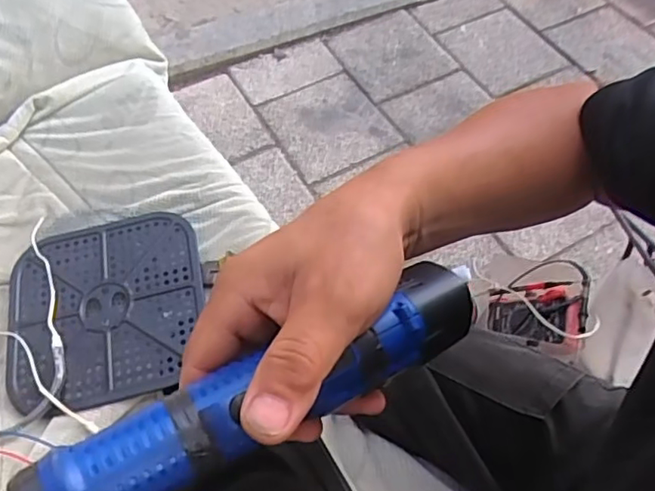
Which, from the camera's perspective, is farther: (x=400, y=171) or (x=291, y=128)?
(x=291, y=128)

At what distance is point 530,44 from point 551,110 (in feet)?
3.88

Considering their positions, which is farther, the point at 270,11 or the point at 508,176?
the point at 270,11

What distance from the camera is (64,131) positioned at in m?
0.76

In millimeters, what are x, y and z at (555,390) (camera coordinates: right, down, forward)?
(193, 124, 521)

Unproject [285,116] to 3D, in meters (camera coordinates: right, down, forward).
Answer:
(-0.091, -0.280, 1.294)

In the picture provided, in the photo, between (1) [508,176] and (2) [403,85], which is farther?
(2) [403,85]

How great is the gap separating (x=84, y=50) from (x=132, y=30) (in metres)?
0.08

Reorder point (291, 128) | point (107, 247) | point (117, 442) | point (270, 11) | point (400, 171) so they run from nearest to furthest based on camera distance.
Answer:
point (117, 442) < point (400, 171) < point (107, 247) < point (291, 128) < point (270, 11)

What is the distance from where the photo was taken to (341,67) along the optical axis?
4.525 ft

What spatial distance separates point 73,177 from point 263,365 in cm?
57.5

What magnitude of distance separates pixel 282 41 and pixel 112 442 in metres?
1.25

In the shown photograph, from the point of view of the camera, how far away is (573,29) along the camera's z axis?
4.947 feet

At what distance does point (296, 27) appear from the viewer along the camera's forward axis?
140.9 cm

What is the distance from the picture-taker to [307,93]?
133.7 cm

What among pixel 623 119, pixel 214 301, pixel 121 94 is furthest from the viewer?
pixel 121 94

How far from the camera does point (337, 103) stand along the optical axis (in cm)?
132.6

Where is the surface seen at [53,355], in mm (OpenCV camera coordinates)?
(-290, 116, 613)

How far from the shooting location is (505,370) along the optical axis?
52.5 cm

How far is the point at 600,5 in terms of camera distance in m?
1.56

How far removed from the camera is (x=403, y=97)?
1.35 metres

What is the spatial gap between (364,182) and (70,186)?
1.751 ft

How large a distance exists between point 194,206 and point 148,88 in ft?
0.69
